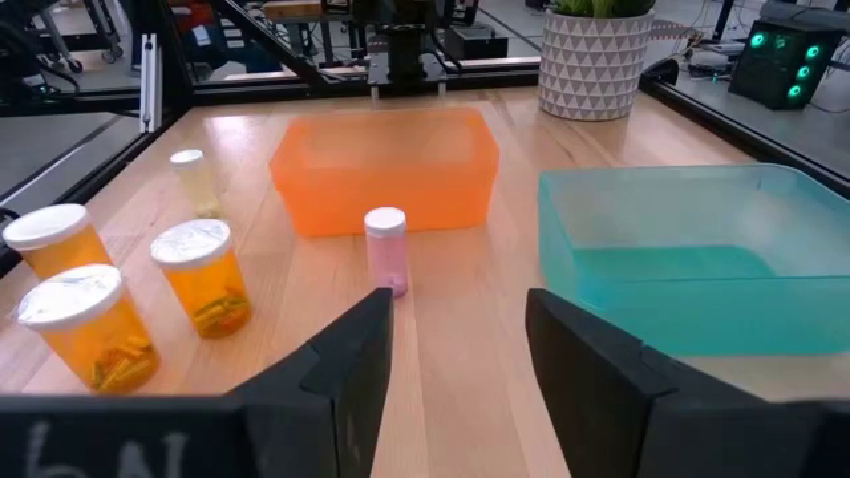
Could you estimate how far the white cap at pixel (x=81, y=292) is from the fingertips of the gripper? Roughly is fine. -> about 22 cm
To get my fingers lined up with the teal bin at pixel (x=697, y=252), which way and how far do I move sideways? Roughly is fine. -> right by 21 cm
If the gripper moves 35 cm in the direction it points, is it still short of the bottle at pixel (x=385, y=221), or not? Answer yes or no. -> no
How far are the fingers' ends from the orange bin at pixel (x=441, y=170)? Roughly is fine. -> about 24 cm
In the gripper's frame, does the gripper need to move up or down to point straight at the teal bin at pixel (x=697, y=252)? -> down
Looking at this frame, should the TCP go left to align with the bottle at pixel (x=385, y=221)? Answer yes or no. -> yes
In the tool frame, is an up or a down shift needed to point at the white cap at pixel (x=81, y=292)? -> down
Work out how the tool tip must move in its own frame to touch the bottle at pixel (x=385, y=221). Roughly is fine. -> left by 4 cm, down by 3 cm, forward by 17 cm
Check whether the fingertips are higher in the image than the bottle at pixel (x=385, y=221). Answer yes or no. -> no
